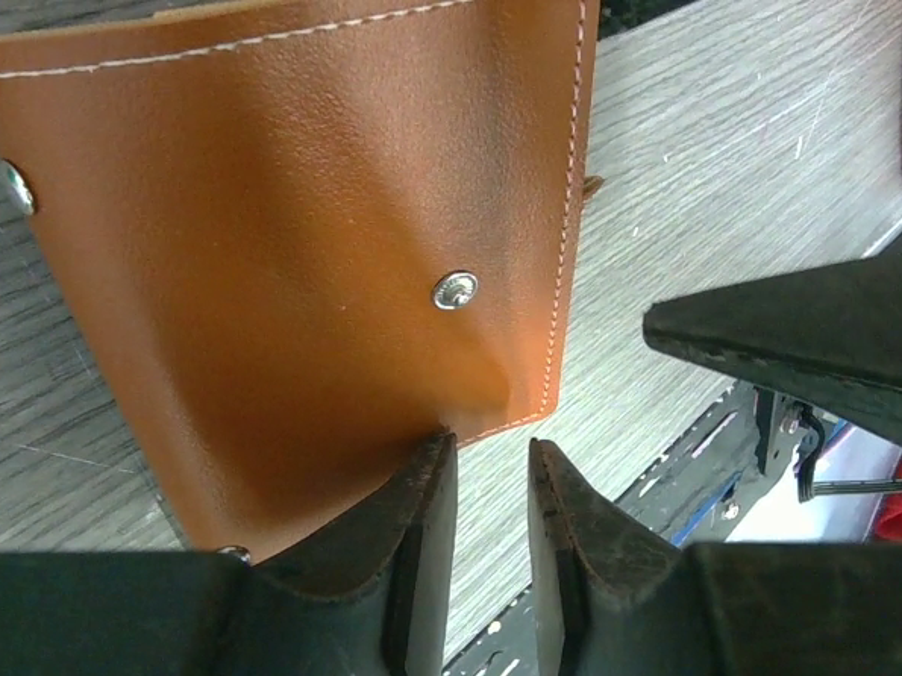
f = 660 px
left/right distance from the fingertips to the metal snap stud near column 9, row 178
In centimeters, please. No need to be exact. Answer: Left by 5 centimetres.
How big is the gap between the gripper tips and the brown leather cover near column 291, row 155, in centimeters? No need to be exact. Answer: 8 centimetres.
